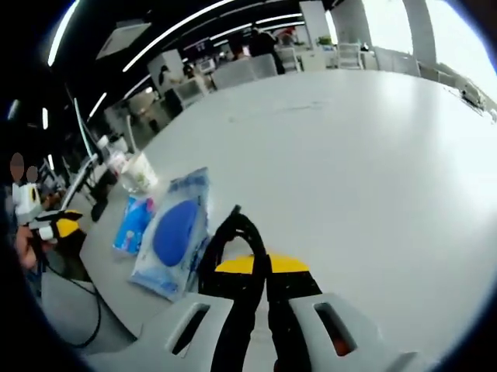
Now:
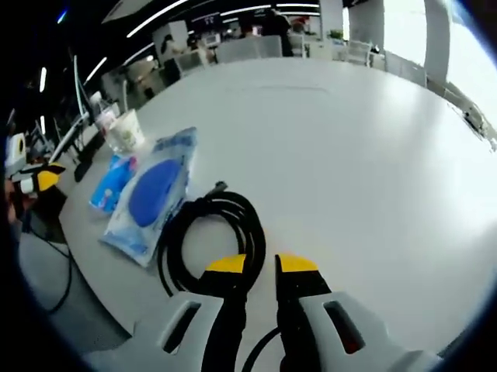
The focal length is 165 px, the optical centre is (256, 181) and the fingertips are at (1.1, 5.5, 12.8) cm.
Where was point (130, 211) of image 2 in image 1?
[156, 252]
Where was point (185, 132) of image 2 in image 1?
[198, 172]
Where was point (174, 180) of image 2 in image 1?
[194, 221]
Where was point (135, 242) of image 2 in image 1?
[165, 281]
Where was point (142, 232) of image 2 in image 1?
[170, 271]
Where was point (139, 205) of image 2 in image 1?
[163, 246]
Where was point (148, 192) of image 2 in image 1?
[171, 233]
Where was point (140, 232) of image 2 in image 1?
[168, 272]
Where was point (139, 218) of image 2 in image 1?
[165, 258]
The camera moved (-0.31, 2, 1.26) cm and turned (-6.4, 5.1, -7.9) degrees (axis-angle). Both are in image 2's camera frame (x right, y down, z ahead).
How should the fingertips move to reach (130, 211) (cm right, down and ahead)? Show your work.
Same point in image 1: (156, 252)
Lens distortion: too large to triangulate
Estimated depth ≈ 17.9 cm
Right of the camera ≈ -17.7 cm
Down from the camera ≈ 4.3 cm
From the fingertips = (right, down, depth) − fingertips = (-17.7, 4.3, 17.9) − (1.1, 5.5, 12.8) = (-18.8, -1.2, 5.1) cm
Between the fingers? no
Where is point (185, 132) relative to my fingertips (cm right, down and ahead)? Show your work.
Same point in image 1: (198, 172)
Lens distortion: too large to triangulate
Estimated depth ≈ 24.0 cm
Right of the camera ≈ -11.4 cm
Down from the camera ≈ -8.0 cm
From the fingertips = (right, down, depth) − fingertips = (-11.4, -8.0, 24.0) − (1.1, 5.5, 12.8) = (-12.5, -13.5, 11.2) cm
Between the fingers? no
